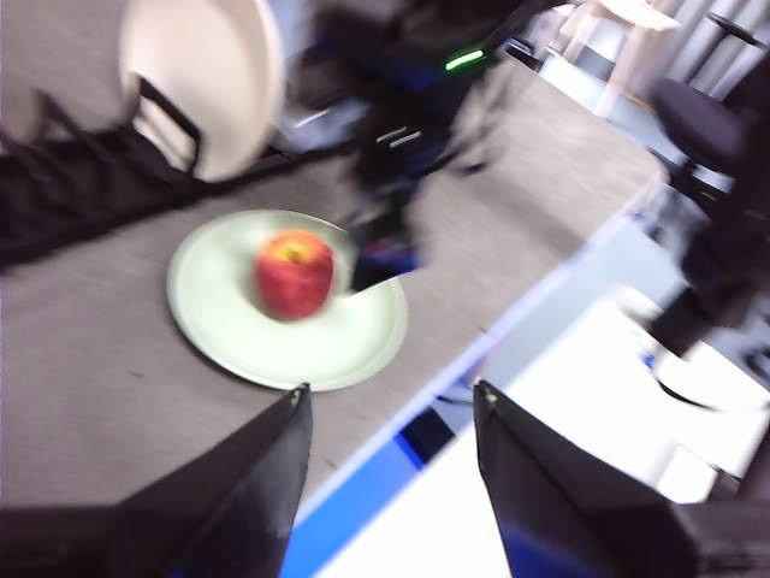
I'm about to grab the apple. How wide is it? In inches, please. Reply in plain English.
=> Approximately 2.5 inches.
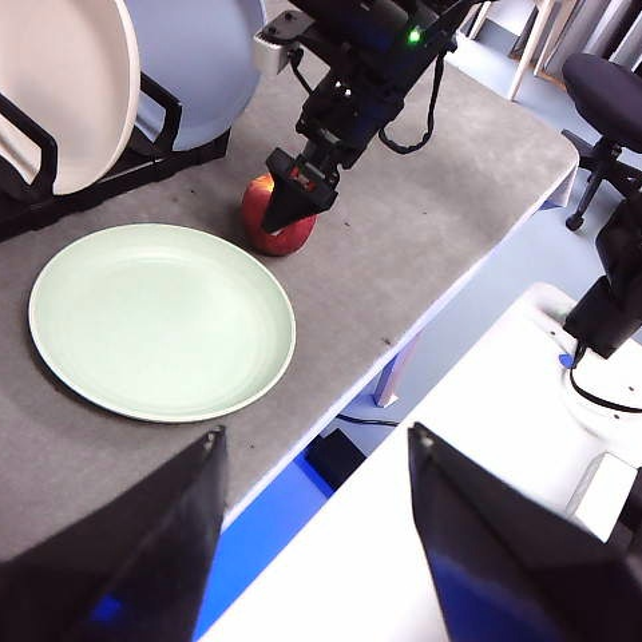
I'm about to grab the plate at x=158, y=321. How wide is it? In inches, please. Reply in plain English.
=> Approximately 7.9 inches.
